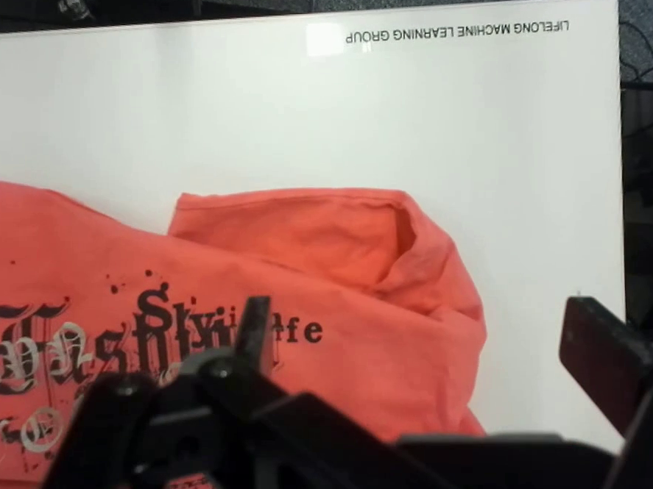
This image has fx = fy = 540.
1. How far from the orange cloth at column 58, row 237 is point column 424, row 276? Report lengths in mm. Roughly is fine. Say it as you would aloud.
two hundred thirty-seven millimetres
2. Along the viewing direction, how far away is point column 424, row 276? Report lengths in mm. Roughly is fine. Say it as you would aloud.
three hundred seventy-three millimetres
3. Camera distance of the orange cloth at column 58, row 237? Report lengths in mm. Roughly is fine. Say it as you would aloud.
three hundred twenty-three millimetres
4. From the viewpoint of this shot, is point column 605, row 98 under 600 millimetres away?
yep
